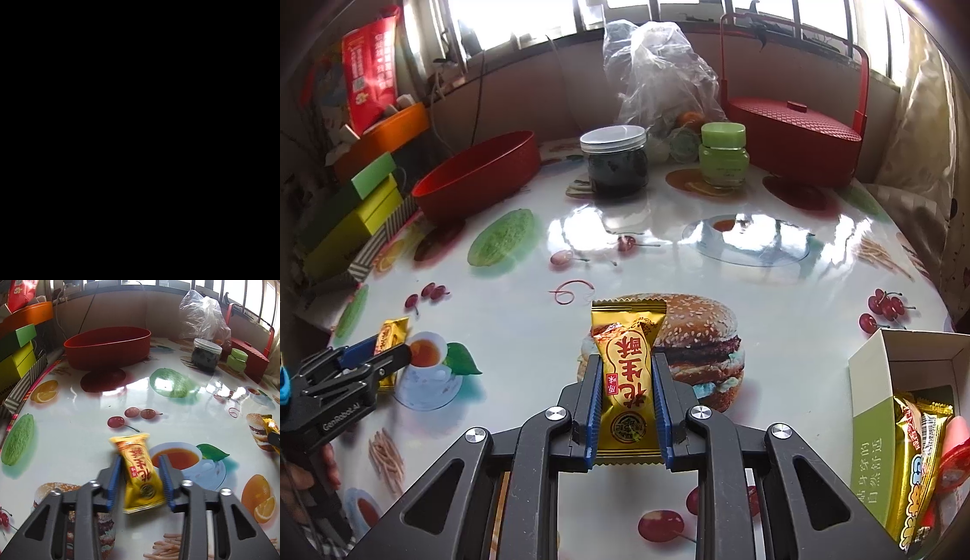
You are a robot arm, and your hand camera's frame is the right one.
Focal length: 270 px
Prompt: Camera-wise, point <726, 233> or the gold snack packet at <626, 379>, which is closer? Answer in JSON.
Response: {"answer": "gold snack packet at <626, 379>"}

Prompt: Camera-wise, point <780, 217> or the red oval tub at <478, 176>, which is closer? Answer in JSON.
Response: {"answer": "point <780, 217>"}

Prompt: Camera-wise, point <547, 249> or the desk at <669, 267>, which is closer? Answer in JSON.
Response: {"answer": "desk at <669, 267>"}

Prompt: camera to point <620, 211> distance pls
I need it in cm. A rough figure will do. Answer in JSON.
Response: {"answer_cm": 24}

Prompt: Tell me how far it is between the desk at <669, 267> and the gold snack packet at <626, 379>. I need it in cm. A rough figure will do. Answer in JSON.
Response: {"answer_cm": 11}

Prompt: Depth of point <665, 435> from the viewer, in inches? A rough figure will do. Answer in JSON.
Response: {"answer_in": 3}

